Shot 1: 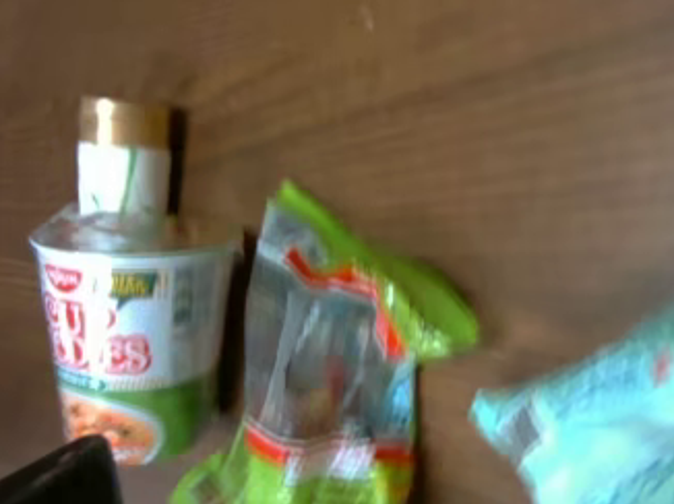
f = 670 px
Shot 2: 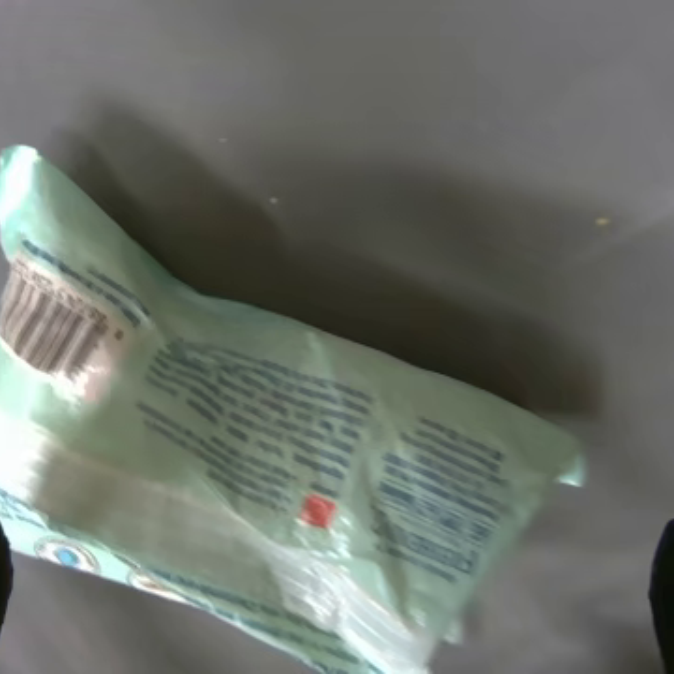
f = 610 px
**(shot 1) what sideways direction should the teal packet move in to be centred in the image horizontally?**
left

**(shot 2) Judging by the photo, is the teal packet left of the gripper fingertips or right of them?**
left

